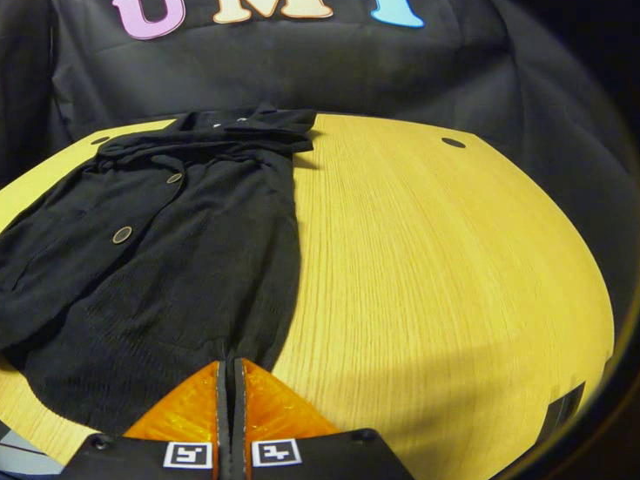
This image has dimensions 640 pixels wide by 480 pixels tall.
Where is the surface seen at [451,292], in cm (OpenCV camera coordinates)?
(11.1, 4.3, 21.5)

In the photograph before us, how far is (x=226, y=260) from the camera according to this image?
212 mm

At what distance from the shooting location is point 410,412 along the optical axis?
13.5 cm

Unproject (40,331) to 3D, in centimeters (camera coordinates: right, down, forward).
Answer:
(-19.3, 7.3, 12.0)

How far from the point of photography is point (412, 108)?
0.813 m

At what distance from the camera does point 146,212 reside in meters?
0.254

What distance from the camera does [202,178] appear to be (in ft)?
1.049

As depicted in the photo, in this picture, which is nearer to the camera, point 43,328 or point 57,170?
point 43,328

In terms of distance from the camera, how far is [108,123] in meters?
0.822

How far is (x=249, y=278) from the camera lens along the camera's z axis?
0.196m

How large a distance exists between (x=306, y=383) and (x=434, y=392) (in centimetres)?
8.4

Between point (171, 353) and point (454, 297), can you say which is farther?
point (454, 297)

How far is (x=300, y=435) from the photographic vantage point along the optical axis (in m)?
0.077

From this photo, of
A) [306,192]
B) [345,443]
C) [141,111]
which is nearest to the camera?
[345,443]

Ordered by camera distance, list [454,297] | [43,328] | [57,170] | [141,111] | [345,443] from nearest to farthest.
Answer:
1. [345,443]
2. [43,328]
3. [454,297]
4. [57,170]
5. [141,111]

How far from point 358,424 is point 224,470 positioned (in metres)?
0.097

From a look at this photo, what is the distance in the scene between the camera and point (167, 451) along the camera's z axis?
0.166ft

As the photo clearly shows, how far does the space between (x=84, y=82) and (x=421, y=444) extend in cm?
136.9

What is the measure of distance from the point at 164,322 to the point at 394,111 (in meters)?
0.926

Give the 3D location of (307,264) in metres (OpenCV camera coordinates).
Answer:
(-0.009, 0.021, 0.226)

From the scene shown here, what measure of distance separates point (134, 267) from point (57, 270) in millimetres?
90

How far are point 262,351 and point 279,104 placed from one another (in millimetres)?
884

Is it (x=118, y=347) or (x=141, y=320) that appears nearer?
(x=118, y=347)
